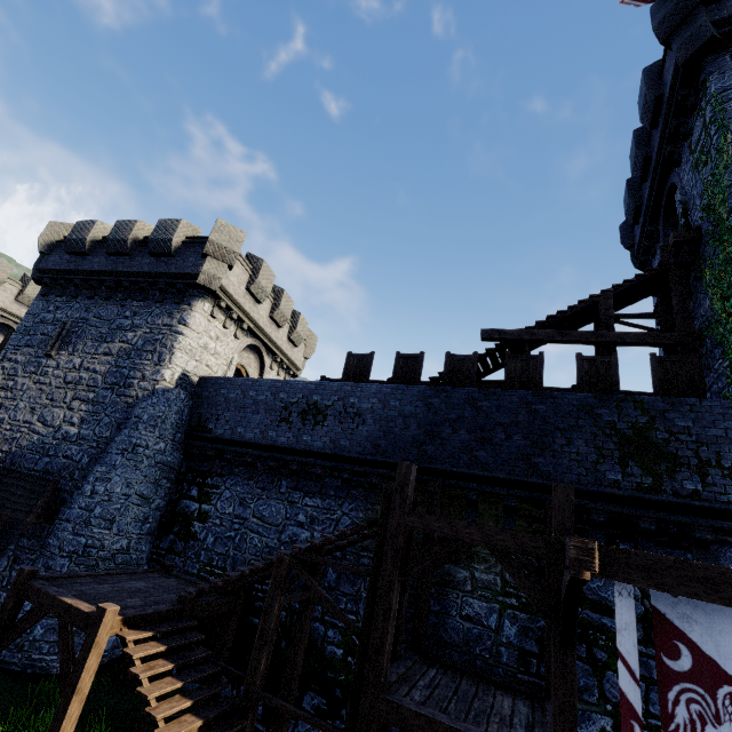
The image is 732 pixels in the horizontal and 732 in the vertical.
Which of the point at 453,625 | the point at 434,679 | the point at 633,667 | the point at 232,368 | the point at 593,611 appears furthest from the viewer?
the point at 232,368

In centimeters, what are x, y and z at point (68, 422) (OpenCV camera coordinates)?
(-1190, 226, 1462)

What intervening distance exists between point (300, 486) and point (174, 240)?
12211 millimetres

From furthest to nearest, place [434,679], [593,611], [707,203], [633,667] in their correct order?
[707,203], [593,611], [434,679], [633,667]

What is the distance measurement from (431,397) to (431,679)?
6.90 m

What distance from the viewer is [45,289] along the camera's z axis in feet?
59.4

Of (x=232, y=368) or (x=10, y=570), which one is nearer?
(x=10, y=570)

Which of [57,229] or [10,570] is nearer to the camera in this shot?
[10,570]

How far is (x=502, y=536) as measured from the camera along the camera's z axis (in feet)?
22.0

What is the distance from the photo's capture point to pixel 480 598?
9414 millimetres

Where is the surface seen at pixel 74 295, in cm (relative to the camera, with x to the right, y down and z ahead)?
(-1383, -334, 1739)

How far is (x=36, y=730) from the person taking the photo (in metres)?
8.15

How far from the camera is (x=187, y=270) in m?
16.0

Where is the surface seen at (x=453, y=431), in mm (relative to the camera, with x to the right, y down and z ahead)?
(2617, 1967, 10945)

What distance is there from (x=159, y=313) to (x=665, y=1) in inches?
833

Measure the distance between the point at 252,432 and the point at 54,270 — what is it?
1385 cm

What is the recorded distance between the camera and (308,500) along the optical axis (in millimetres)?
12320

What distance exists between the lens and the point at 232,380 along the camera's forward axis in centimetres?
1527

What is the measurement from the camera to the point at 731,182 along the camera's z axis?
9.05m

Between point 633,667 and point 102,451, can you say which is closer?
point 633,667

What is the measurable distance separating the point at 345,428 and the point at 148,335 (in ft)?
32.2

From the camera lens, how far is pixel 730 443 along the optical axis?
333 inches

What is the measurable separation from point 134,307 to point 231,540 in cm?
1110
